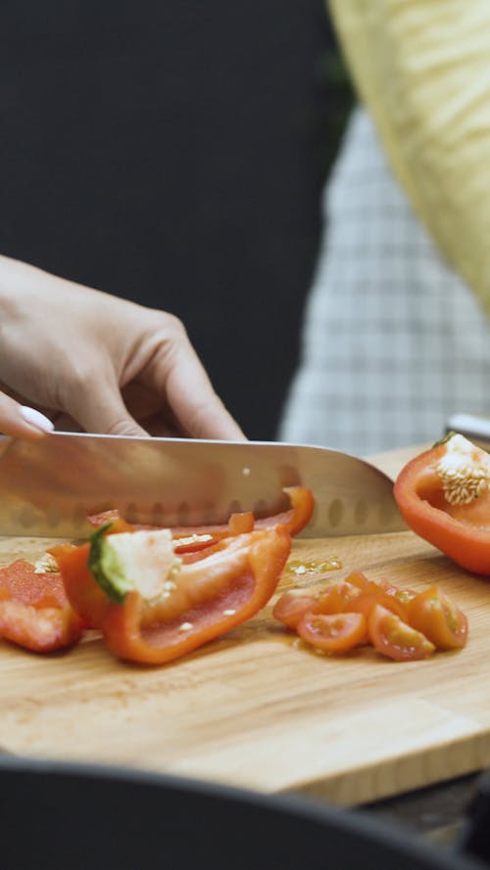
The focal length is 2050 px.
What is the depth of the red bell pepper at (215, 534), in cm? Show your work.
Endpoints: (93, 529), (314, 498)
Physical size ≈ 10.9 cm
Apparent size = √((314 - 93)² + (529 - 498)²) = 223 px
Depth = focal length × physical size / apparent size = 2050 × 10.9 / 223 = 100.2 cm
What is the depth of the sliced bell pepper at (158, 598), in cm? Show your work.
Endpoints: (53, 554), (290, 551)
Physical size ≈ 10.2 cm
Apparent size = √((290 - 53)² + (554 - 551)²) = 237 px
Depth = focal length × physical size / apparent size = 2050 × 10.2 / 237 = 88.2 cm
